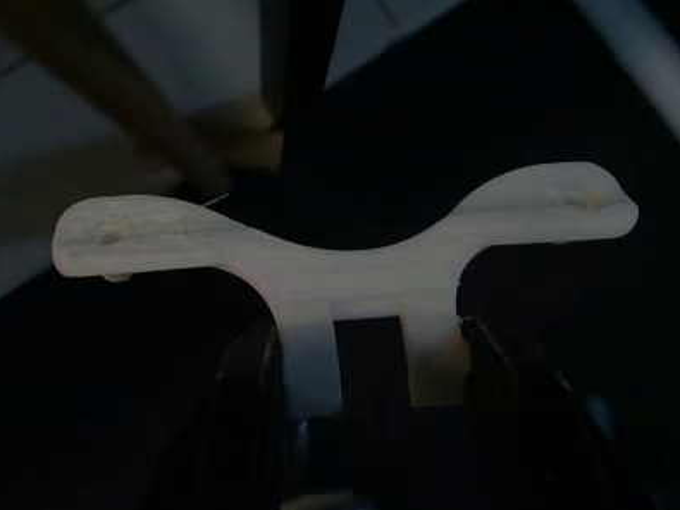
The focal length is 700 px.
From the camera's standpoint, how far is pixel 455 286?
112 millimetres

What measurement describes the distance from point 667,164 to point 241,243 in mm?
712

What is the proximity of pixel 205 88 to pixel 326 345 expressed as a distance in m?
0.636

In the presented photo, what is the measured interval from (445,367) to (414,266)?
0.017m

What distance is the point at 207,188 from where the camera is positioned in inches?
25.80

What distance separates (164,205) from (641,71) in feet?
2.387

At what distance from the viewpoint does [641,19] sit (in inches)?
29.40

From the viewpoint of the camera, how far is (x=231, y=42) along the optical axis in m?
0.712

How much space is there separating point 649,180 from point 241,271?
697 mm

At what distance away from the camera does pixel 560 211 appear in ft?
0.398

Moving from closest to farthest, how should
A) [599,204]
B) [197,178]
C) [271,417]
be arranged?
[271,417] → [599,204] → [197,178]

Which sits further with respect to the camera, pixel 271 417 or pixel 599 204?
pixel 599 204

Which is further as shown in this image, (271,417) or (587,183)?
(587,183)

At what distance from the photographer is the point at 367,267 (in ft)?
0.369

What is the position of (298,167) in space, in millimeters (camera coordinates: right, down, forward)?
(-41, -85, 688)

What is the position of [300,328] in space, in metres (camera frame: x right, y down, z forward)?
(-0.006, 0.011, 0.108)

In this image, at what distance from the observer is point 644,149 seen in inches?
28.60

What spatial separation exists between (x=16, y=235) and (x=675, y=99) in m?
0.679

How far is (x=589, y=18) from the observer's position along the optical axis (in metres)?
0.740

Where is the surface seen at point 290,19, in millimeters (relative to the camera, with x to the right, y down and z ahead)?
(-33, -156, 464)

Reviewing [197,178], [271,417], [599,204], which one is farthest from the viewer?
[197,178]

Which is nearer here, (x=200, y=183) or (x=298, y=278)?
(x=298, y=278)

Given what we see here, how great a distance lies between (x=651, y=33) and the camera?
74.6 cm
